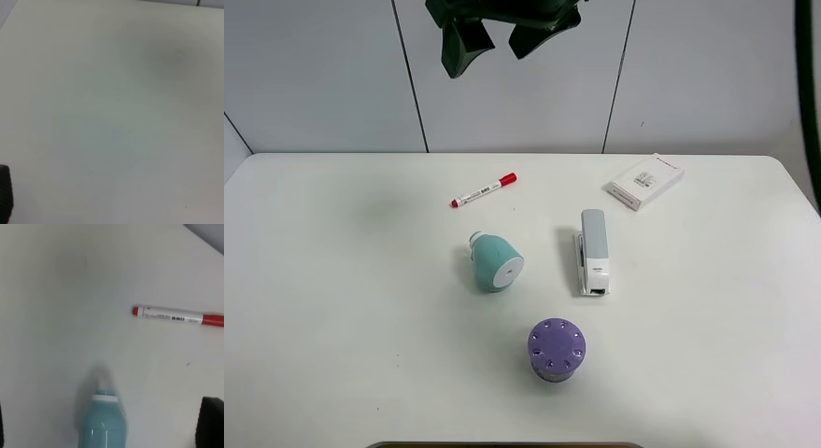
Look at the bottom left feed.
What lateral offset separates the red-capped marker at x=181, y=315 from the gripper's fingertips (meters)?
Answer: Maybe 0.134 meters right.
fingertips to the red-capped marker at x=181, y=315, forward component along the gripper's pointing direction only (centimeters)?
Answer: Something like 34.9 centimeters.
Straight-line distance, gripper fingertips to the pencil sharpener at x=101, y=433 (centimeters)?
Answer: The pencil sharpener at x=101, y=433 is 25.7 centimeters away.
